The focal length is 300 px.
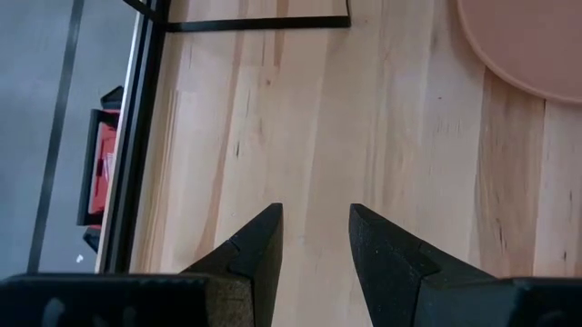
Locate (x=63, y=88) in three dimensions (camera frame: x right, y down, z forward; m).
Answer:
(-1.173, -0.396, 1.487)

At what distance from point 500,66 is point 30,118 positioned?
2020 mm

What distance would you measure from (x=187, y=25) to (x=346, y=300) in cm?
32.0

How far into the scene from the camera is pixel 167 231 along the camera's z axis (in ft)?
0.996

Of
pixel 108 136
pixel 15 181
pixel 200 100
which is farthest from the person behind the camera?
pixel 15 181

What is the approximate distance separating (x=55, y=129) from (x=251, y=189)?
168.2cm

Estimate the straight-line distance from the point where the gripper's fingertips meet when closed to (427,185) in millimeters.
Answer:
169

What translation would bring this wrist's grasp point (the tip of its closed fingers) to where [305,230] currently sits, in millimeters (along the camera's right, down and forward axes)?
(1, 39, 158)

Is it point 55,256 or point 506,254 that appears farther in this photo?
point 55,256

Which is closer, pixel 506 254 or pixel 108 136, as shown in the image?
pixel 506 254

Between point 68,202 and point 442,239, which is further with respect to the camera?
point 68,202

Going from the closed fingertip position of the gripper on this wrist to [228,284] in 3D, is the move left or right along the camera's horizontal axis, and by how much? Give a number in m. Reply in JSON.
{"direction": "left", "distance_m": 0.019}

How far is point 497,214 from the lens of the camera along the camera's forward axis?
0.229m

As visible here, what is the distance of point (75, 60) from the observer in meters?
1.483

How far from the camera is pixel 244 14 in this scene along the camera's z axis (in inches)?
11.95

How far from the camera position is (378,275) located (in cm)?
7.8

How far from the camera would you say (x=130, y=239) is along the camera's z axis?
0.311 meters

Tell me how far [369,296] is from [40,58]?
6.845 ft

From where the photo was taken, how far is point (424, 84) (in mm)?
252

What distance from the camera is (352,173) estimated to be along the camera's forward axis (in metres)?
0.261

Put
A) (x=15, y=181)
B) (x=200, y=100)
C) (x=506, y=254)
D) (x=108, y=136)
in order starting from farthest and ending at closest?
(x=15, y=181) → (x=108, y=136) → (x=200, y=100) → (x=506, y=254)

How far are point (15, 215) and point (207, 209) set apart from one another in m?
1.812

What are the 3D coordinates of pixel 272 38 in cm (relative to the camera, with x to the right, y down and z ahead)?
(-2.1, -12.7, 29.3)

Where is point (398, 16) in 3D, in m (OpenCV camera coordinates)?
(0.095, -0.134, 0.263)

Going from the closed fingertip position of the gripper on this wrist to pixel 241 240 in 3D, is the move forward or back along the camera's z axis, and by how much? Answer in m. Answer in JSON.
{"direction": "back", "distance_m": 0.035}

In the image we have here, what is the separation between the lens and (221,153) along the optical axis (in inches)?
11.64

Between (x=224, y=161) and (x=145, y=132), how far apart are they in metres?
0.098
